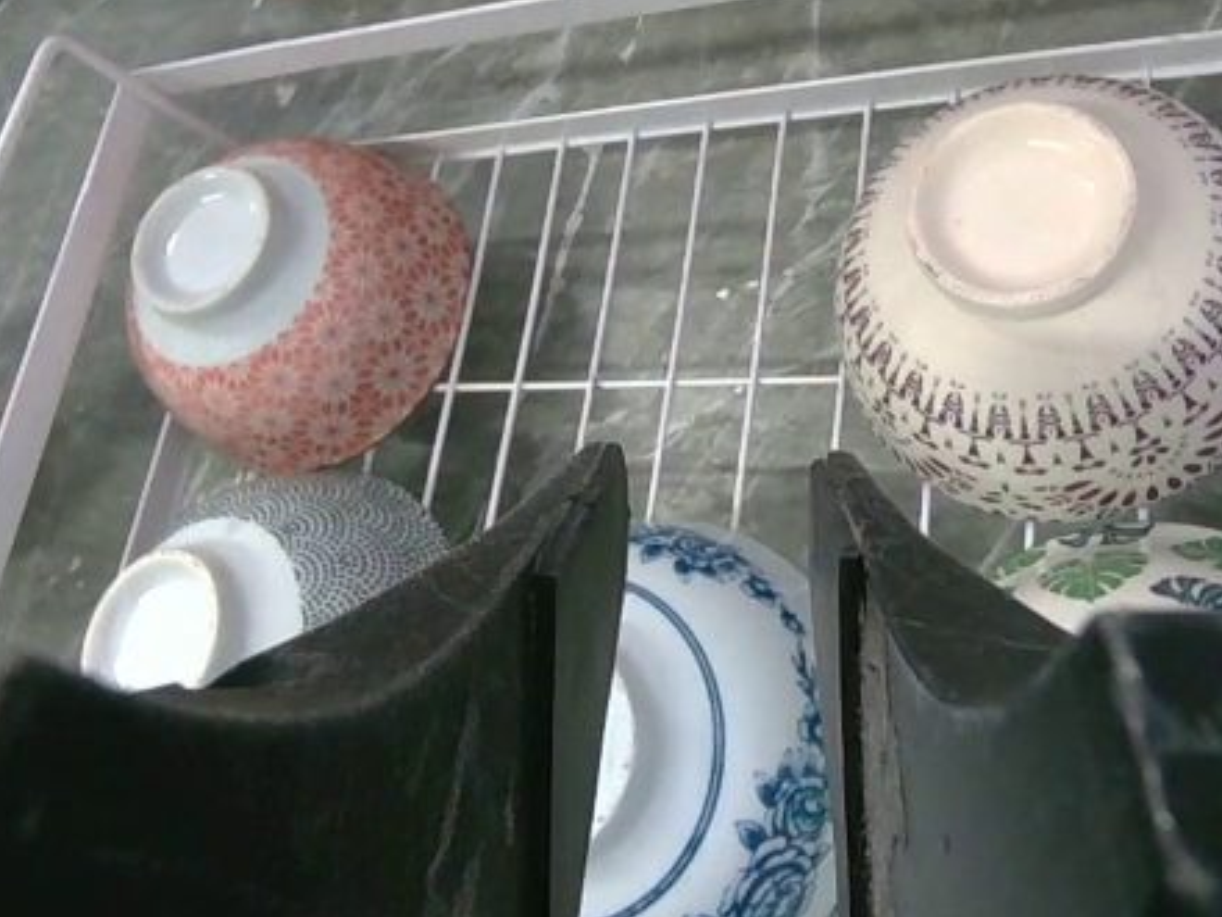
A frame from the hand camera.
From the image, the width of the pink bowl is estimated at 10.0 centimeters.
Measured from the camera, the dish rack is 35.3 centimeters away.
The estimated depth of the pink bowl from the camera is 32.1 centimeters.
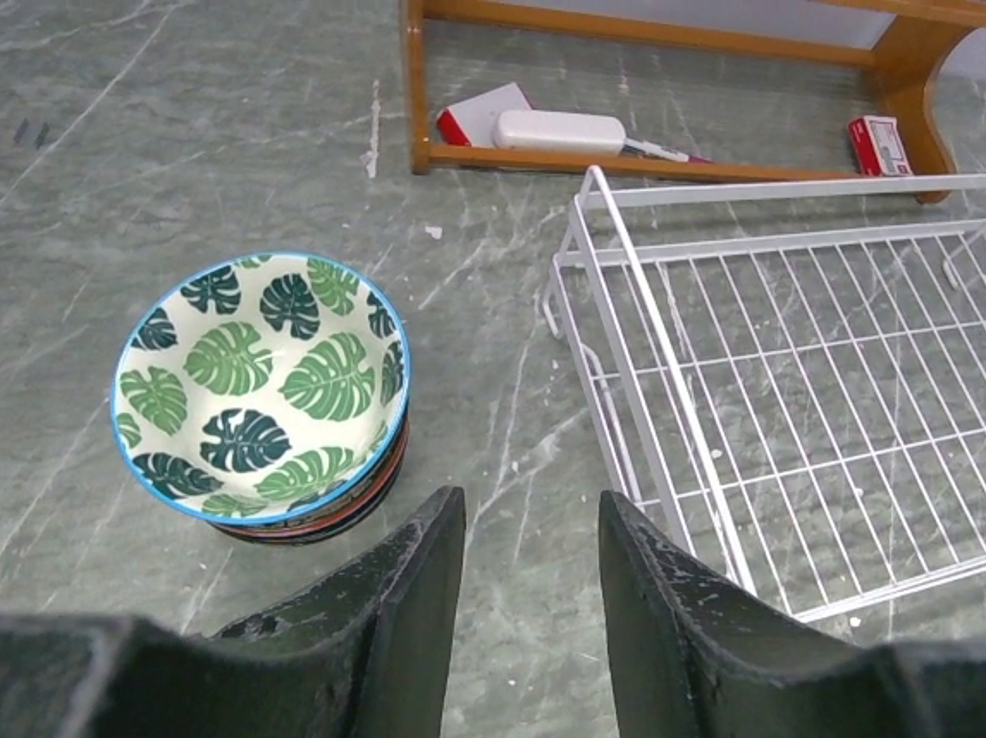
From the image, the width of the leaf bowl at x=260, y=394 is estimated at 12.1 centimeters.
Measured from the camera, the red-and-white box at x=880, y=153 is 61.6 centimeters away.
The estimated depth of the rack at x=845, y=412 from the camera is 51.4 centimeters.
